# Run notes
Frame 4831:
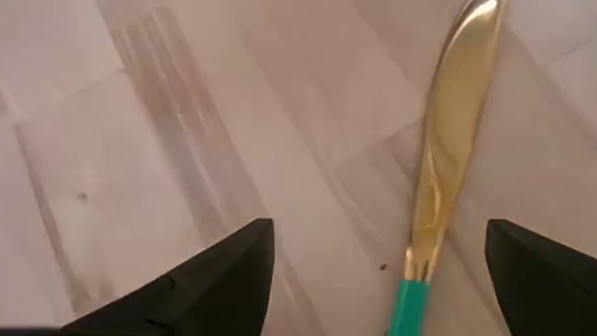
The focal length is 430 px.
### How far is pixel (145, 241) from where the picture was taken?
roughly 153 millimeters

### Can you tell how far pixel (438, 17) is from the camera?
roughly 163 millimeters

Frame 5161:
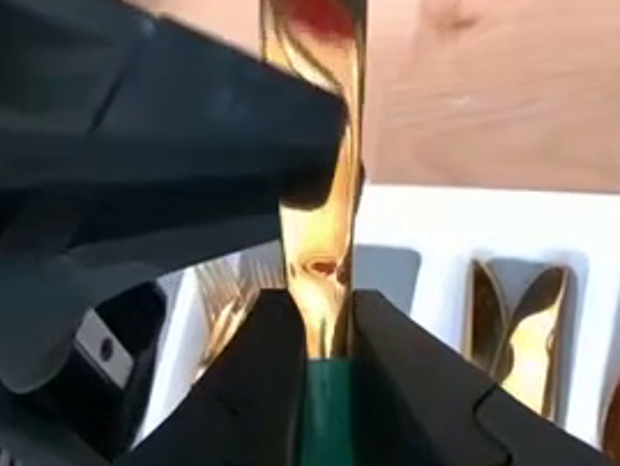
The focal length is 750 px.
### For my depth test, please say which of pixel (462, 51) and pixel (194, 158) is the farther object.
pixel (462, 51)

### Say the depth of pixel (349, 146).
roughly 111 millimeters

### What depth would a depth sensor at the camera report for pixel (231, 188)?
roughly 119 millimeters

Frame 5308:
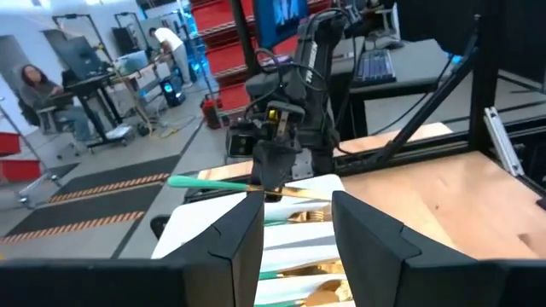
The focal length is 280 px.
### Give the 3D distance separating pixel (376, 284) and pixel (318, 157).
roughly 591 millimeters

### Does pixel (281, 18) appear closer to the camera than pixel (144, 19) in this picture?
yep

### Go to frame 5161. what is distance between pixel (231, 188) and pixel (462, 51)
roughly 199 millimeters

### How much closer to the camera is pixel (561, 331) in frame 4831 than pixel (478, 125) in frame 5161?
214 millimeters

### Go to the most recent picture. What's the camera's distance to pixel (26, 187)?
roughly 3085 millimeters

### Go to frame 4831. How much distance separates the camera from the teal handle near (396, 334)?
roughly 128 millimeters

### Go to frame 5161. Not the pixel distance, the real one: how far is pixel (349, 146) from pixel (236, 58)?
roughly 21 millimeters

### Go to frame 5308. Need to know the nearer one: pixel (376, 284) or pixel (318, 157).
pixel (376, 284)

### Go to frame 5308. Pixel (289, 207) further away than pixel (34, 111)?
nope

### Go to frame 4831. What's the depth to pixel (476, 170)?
roughly 142 millimeters

